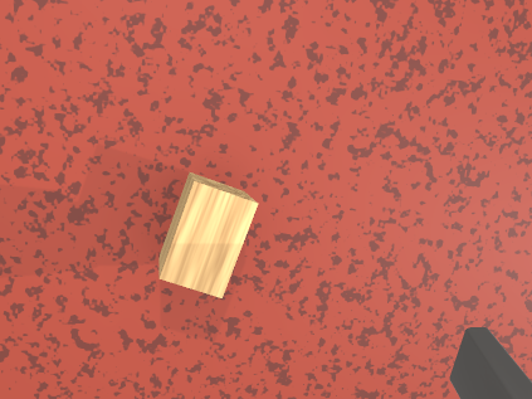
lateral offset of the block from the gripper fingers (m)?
left 0.003

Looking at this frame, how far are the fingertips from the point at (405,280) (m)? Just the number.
0.078

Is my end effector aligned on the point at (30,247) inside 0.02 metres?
No

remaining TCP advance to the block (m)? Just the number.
0.027

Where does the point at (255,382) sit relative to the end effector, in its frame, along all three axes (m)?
right 0.013, then down 0.045, then forward 0.031

